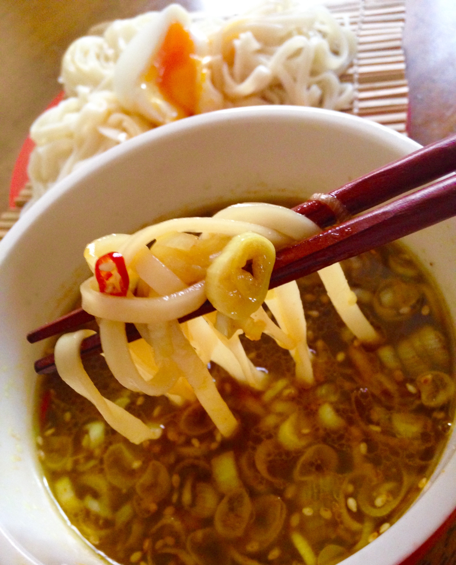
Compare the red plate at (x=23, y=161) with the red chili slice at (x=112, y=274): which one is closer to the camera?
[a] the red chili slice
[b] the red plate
[a] the red chili slice

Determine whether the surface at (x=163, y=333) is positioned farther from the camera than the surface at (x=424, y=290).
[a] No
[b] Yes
[a] No

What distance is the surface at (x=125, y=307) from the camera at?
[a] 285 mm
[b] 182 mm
[b] 182 mm

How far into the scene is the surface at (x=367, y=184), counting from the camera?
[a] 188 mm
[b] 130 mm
[a] 188 mm

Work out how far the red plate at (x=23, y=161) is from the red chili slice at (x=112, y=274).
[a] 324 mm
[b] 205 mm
[b] 205 mm

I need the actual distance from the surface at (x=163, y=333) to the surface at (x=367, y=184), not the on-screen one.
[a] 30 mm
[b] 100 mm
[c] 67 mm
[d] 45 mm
[c] 67 mm

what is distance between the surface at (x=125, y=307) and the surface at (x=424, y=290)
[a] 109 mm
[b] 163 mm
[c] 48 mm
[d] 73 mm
[a] 109 mm

